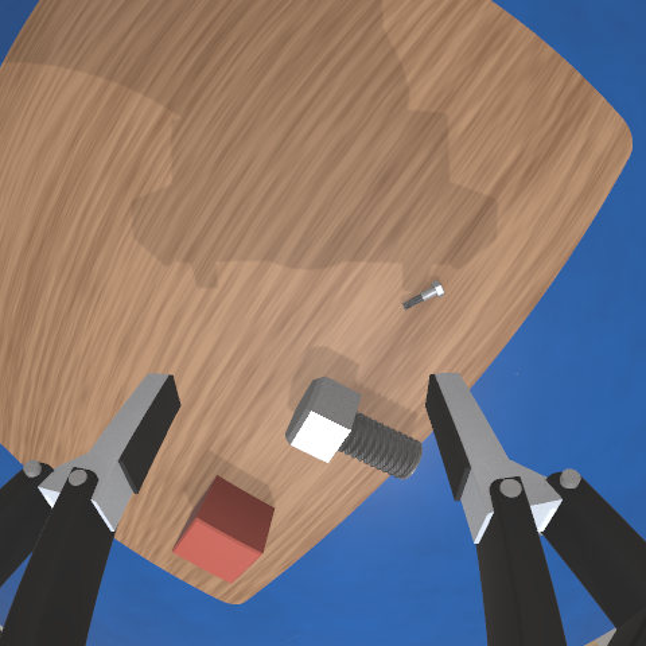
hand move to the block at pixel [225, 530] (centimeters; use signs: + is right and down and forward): (-4, +9, +1)
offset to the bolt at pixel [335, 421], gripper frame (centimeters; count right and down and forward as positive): (+1, +3, +2)
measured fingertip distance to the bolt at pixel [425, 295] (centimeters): 7
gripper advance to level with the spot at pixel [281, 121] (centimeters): 7
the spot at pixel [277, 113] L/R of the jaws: left
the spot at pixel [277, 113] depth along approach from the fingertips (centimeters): 7
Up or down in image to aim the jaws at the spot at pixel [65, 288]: up
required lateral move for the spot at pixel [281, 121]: left
